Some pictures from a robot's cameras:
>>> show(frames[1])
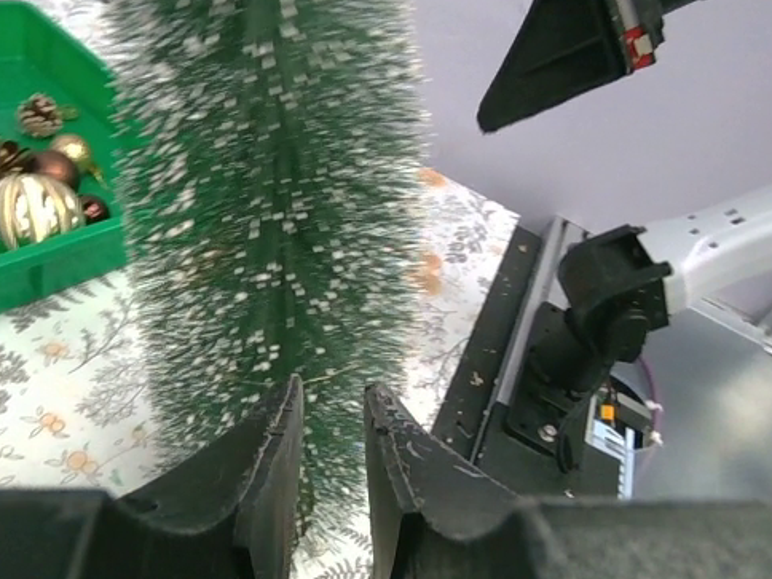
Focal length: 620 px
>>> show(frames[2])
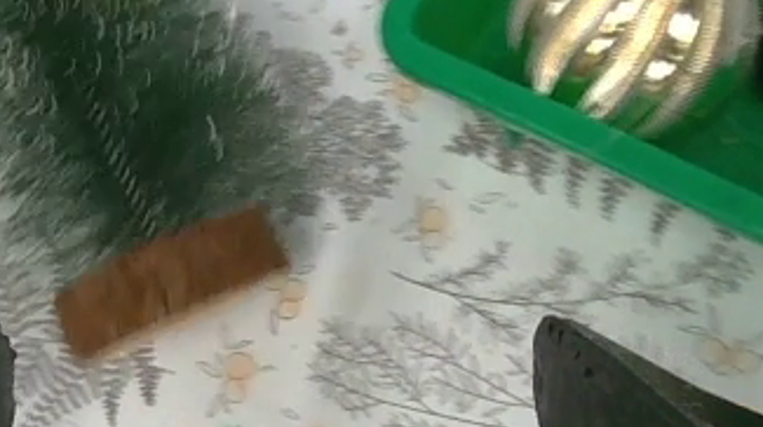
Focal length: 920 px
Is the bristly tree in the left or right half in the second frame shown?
Left.
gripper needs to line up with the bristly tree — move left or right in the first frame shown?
Left.
